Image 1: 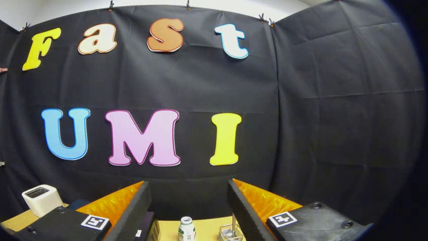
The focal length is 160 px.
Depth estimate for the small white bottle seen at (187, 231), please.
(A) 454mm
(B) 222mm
(A) 454mm

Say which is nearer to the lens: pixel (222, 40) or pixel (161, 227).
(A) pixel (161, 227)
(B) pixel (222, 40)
(A) pixel (161, 227)

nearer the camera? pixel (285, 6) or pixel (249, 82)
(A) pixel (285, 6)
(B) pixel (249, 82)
(B) pixel (249, 82)

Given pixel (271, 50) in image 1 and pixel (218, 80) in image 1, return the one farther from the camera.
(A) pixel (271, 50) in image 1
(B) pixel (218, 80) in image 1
(A) pixel (271, 50) in image 1

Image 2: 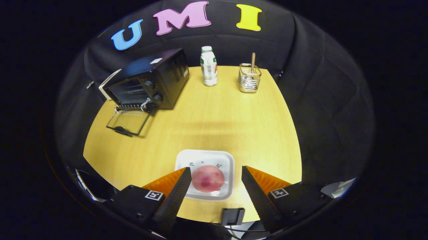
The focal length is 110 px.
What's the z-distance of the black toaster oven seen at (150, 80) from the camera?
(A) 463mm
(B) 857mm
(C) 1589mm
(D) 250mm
(D) 250mm

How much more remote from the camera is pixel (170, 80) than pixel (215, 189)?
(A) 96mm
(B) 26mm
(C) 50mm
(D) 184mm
(A) 96mm

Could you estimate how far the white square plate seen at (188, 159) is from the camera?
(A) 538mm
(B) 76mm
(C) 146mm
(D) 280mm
(D) 280mm

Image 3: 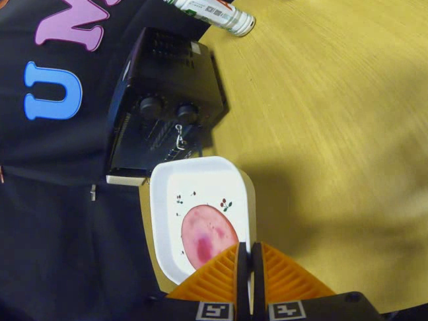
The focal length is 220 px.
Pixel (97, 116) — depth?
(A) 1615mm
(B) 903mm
(B) 903mm

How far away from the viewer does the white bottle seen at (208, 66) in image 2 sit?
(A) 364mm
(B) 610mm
(A) 364mm

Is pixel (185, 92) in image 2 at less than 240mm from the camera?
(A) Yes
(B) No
(B) No

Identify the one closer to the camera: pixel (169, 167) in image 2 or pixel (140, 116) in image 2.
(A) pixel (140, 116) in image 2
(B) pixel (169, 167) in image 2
(B) pixel (169, 167) in image 2

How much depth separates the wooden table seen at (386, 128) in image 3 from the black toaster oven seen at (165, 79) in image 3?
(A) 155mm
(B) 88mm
(A) 155mm

